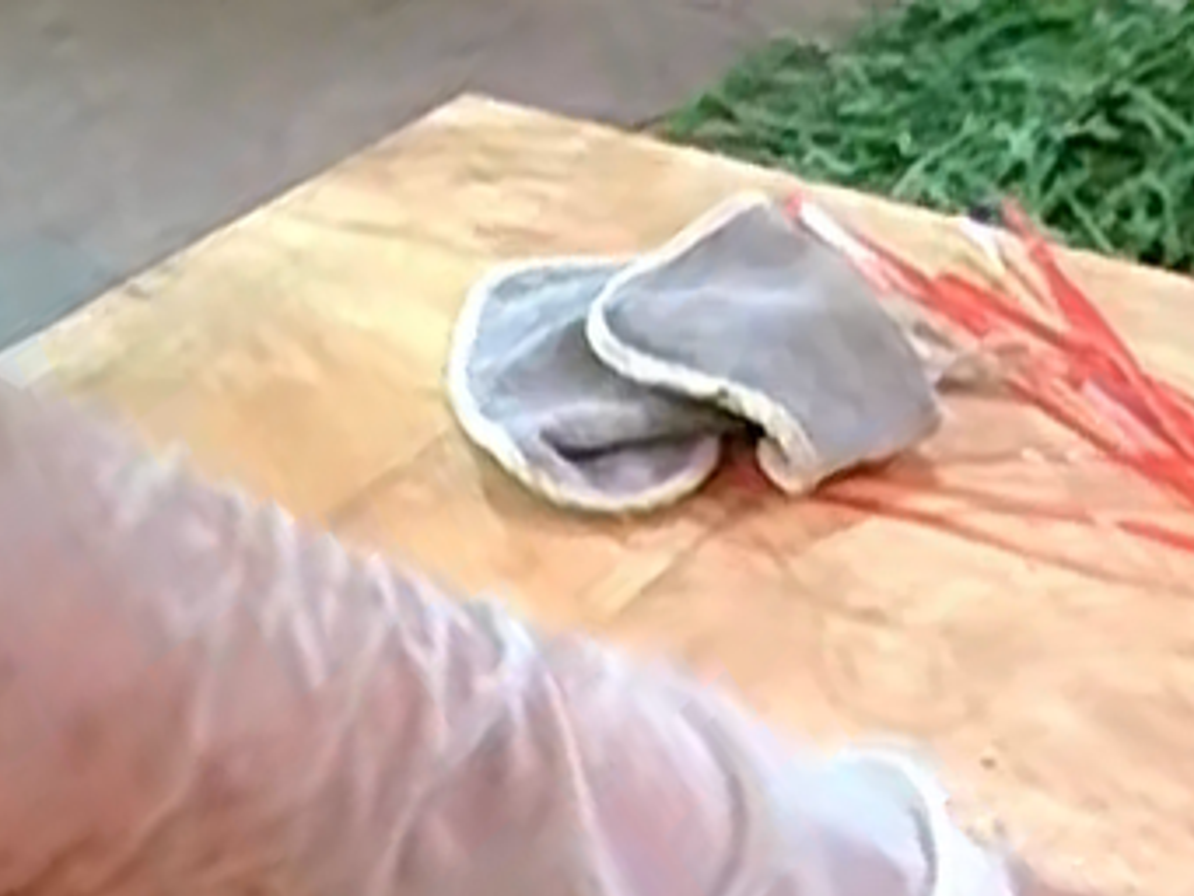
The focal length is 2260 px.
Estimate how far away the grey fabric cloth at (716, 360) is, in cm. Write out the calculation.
Endpoints: (465, 435), (891, 308)
Physical size ≈ 15.9 cm
Size in pixels = sqrt((891 - 465)^2 + (435 - 308)^2) = 445 px
Distance = focal length * physical size / size in pixels = 2260 * 15.9 / 445 = 80.8 cm
